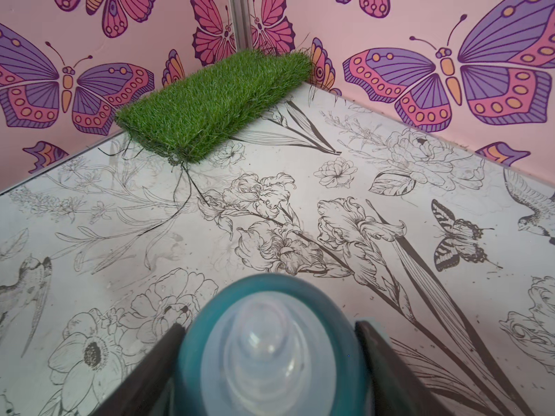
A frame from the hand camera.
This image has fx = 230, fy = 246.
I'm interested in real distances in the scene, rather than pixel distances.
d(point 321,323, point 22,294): 370 mm.
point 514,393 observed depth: 202 mm.
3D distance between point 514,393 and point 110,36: 708 mm.
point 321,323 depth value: 77 mm.
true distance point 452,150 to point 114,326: 501 mm.
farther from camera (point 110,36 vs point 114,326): Point 110,36.
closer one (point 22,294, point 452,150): Point 22,294.
